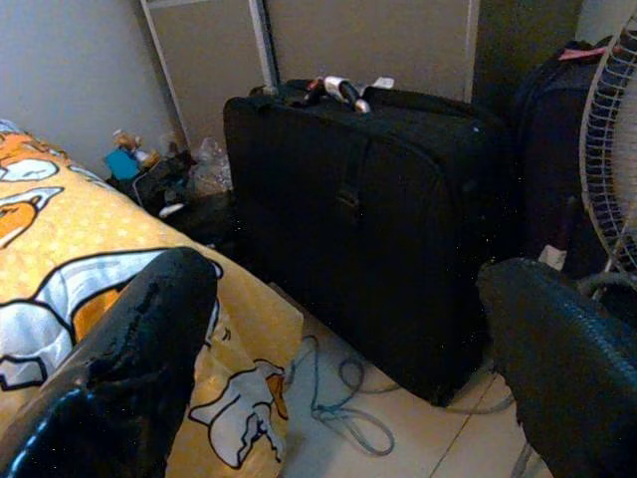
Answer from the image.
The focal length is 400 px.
Calculate the distance from the surface at [109, 357] to the surface at [409, 362]. (Unit: mm)
=> 838
Which one is more distant from the lens: the surface at [409, 362] or the surface at [528, 391]?
=> surface at [409, 362]
Estimate the distance between the camera and the surface at [199, 425]. (Unit: mm)
=> 553
Are the camera and the surface at [519, 144] separated by more than 300 mm?
=> Yes
